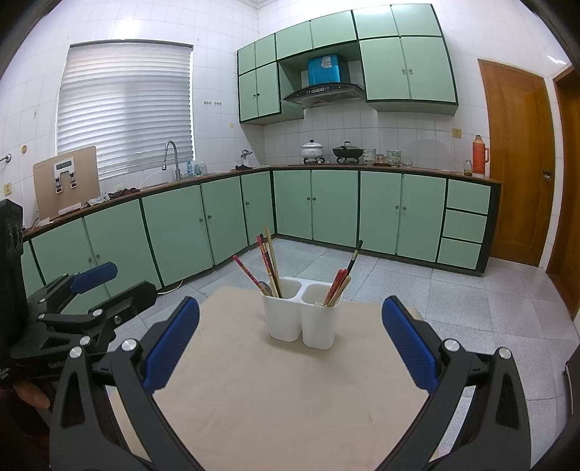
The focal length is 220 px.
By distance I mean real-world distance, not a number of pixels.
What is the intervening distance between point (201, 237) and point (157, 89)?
5.073 ft

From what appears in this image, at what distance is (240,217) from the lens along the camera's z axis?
1.988 meters

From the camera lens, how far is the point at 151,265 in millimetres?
1358

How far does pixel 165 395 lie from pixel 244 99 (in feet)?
9.047

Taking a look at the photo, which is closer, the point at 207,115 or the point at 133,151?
the point at 133,151

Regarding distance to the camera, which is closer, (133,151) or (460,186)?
(460,186)

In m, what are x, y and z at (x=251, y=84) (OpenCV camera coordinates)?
(-0.454, -1.759, 2.096)

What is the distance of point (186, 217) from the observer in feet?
5.008

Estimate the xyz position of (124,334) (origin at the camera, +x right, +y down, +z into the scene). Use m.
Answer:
(-1.051, 0.614, 1.009)

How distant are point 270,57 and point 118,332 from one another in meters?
2.839

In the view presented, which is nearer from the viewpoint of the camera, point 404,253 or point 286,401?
point 286,401

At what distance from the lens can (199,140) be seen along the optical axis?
204.0 cm

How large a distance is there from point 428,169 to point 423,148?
0.283 m

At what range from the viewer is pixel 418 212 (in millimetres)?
1525

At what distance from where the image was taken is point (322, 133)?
90.95 inches

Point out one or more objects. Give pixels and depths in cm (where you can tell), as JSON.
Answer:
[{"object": "red thermos", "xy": [479, 155]}, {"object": "beige table", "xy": [283, 391], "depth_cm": 32.4}, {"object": "spoon", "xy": [265, 287], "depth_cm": 43.4}, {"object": "white two-compartment utensil holder", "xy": [301, 315], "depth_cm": 39.7}]

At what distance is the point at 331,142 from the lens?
228.5 cm

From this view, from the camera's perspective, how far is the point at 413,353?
3.10 inches
